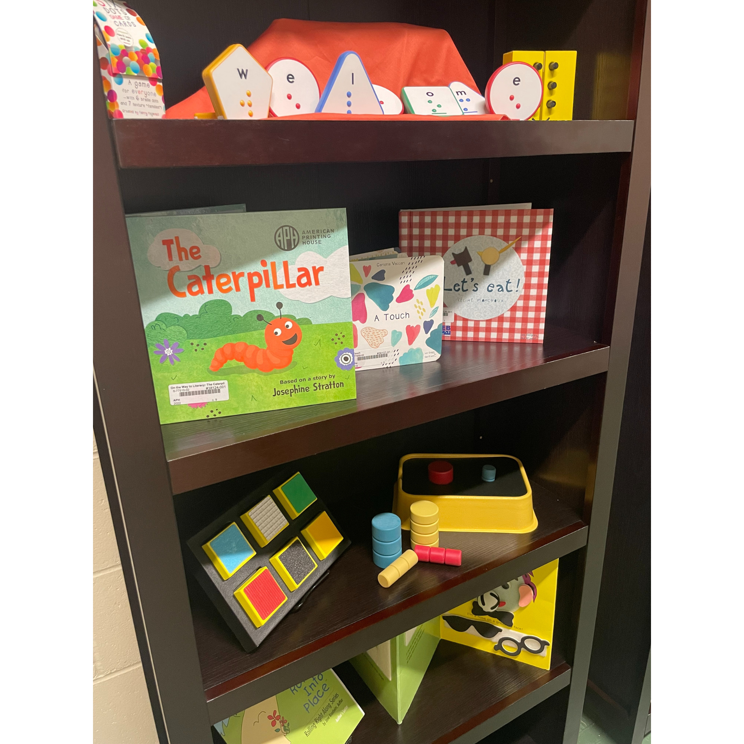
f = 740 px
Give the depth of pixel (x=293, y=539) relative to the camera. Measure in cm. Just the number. 98.0
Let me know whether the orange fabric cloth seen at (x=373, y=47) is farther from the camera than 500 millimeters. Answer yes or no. yes
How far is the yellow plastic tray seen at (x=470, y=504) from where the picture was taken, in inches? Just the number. 42.5
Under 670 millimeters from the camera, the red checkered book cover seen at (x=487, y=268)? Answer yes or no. no
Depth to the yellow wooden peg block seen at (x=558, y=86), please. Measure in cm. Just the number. 92.9
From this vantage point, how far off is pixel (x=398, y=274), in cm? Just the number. 94.5
